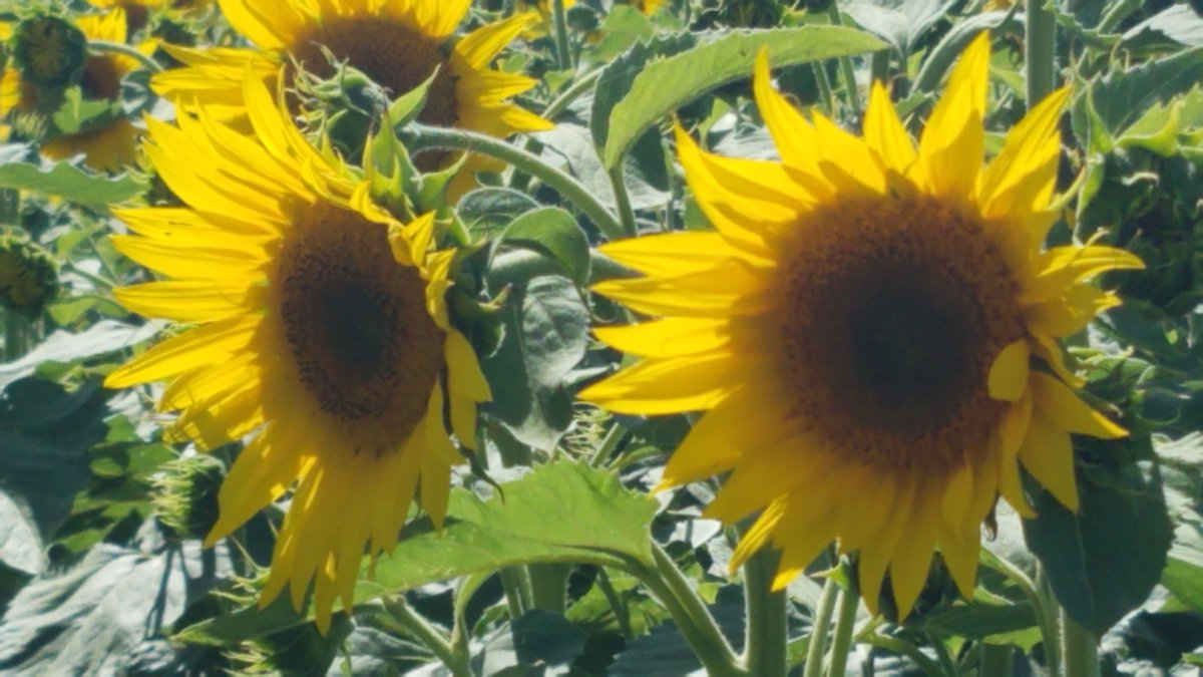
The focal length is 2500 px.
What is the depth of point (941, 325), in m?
1.047
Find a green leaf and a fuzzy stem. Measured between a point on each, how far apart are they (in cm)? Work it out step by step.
Green leaf: pixel (491, 541), depth ≈ 109.4 cm
Fuzzy stem: pixel (518, 162), depth ≈ 109.7 cm
Gap in the image plane ≈ 16.6 cm
Depth gap = 109.7 − 109.4 = 0.3 cm
Straight-line distance = √(gap in the image plane² + depth gap²) = √(16.6² + 0.3²) = 16.6 cm
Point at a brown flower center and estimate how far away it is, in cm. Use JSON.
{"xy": [897, 330], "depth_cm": 106.6}
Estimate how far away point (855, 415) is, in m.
1.083
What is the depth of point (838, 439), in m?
1.077
